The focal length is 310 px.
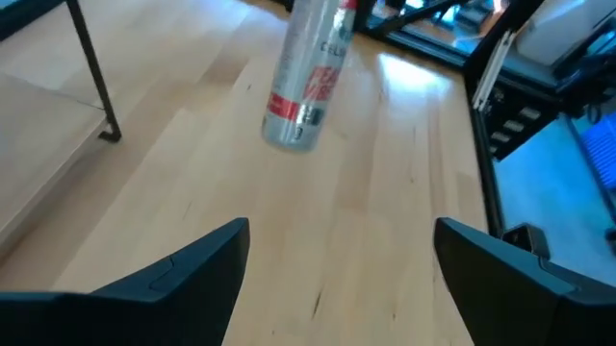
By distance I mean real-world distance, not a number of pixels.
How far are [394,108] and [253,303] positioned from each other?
40.2 centimetres

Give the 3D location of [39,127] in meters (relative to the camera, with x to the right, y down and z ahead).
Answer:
(-0.269, -0.049, 0.306)

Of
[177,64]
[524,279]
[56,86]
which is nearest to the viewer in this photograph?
[524,279]

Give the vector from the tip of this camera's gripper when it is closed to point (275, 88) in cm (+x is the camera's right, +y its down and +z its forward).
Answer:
(-4.2, -9.9, 17.4)

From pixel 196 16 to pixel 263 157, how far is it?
317 mm

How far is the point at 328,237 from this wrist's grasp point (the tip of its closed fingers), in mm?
272

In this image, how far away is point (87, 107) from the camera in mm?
332

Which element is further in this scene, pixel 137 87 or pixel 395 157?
pixel 395 157

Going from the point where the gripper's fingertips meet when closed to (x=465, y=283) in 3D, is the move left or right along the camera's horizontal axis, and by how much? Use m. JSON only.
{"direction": "right", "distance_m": 0.033}

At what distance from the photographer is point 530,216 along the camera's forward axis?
175.7cm

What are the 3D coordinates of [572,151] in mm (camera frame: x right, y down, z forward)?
(1944, -185, 2291)

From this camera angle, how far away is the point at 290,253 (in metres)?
0.35

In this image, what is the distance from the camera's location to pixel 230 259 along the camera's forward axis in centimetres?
8.8

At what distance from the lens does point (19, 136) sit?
0.969ft

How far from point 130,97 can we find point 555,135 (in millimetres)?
2885

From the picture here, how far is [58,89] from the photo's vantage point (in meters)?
0.39

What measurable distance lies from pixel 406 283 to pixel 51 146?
40.4 centimetres

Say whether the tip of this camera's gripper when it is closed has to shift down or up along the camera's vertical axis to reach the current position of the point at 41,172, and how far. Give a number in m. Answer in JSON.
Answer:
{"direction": "up", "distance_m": 0.022}

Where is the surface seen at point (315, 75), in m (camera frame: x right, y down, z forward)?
(0.004, -0.088, 0.270)

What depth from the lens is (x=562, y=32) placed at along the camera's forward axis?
8.988 feet

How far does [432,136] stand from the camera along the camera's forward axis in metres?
0.54

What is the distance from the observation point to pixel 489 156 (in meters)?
0.55

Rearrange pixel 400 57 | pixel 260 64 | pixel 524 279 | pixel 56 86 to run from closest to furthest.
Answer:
pixel 524 279 → pixel 56 86 → pixel 260 64 → pixel 400 57

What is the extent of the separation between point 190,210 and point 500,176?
199.9 cm

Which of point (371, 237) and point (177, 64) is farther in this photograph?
point (177, 64)

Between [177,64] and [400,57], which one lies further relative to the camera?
[400,57]

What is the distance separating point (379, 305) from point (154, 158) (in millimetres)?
313
